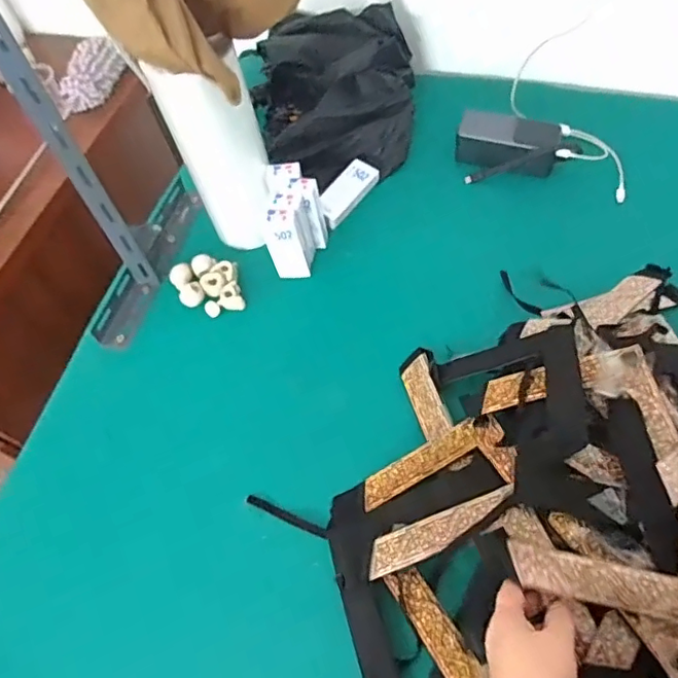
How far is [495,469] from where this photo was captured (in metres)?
0.54

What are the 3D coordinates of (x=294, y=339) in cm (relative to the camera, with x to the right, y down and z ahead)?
(-5.0, 0.0, 68.1)

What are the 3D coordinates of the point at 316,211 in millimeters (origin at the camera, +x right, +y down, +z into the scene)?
(-26, -148, 677)

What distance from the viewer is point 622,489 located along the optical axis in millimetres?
470

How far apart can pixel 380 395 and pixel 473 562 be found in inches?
8.11

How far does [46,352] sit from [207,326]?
0.37 metres

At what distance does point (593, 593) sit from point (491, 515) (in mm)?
96

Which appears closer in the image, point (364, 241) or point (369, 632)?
point (369, 632)

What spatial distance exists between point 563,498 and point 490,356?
0.17m

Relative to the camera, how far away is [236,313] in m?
0.69

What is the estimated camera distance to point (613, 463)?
0.48m

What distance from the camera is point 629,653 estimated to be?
43.7 centimetres

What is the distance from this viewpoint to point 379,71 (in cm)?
73.4

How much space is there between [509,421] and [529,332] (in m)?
0.09

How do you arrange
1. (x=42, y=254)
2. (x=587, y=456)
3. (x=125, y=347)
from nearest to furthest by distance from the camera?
(x=587, y=456) → (x=125, y=347) → (x=42, y=254)

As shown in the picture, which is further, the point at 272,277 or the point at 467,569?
the point at 272,277

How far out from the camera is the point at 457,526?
0.50 m

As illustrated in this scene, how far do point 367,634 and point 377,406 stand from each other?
22.4 cm

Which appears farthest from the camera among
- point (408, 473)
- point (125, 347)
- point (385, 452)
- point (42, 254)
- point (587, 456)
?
point (42, 254)

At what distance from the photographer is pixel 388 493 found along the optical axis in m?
0.56

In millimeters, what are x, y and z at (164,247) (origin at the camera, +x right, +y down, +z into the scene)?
(-221, -117, 755)

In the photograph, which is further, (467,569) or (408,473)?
(408,473)

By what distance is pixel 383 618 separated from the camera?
1.672 ft
